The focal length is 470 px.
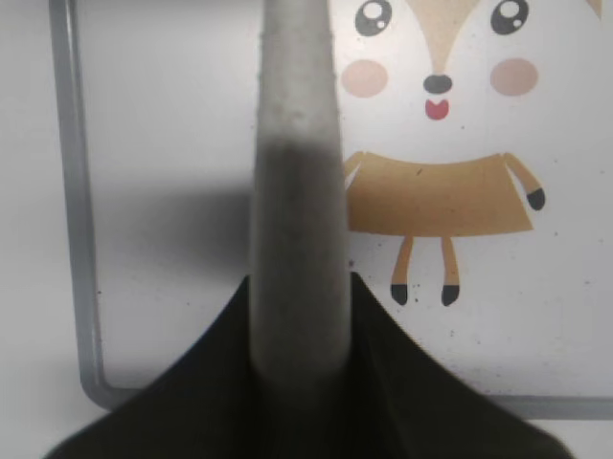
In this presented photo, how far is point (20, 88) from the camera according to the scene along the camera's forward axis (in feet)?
0.496

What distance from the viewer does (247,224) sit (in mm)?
151

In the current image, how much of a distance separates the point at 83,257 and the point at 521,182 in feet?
0.467

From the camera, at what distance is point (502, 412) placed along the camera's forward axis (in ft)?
0.212

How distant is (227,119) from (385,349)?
9.1 cm

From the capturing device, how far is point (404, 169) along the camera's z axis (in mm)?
146

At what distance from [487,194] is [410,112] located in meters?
0.035

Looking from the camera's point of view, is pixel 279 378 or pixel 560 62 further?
pixel 560 62

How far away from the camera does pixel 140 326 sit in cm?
16.0

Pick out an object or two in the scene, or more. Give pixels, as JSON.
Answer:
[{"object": "grey handle", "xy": [295, 190]}]

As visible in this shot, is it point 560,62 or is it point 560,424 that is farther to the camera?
point 560,424

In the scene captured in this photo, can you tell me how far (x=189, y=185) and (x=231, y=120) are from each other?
2.5cm

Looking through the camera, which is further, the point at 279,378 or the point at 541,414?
the point at 541,414

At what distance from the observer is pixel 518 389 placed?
15.7 cm

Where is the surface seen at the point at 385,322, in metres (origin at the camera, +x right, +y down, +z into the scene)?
(0.015, 0.022, 0.092)

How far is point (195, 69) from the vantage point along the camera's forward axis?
14.4cm

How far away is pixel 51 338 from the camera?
167mm

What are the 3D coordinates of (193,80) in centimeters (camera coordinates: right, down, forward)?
(-3.5, -4.0, 14.5)
